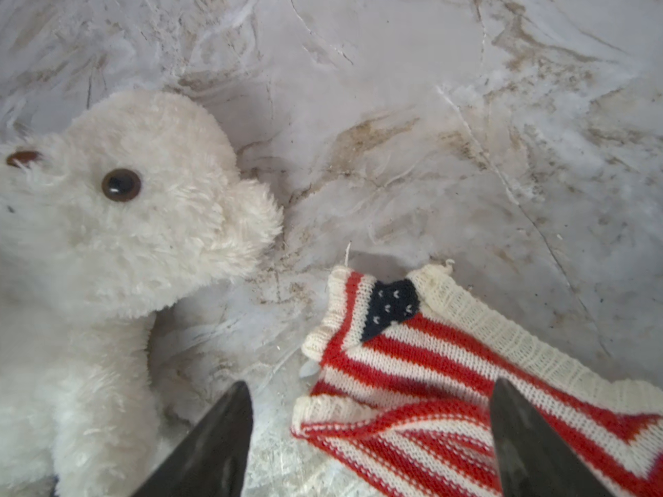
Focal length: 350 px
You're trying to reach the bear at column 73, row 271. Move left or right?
left
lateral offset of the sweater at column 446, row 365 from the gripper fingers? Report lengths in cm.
4.0 right
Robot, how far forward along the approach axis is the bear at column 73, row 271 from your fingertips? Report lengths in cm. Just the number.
7.5
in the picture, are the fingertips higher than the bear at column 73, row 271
no
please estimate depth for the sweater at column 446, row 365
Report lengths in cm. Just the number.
17.7
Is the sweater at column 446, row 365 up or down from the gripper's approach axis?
down
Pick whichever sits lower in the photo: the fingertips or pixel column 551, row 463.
pixel column 551, row 463
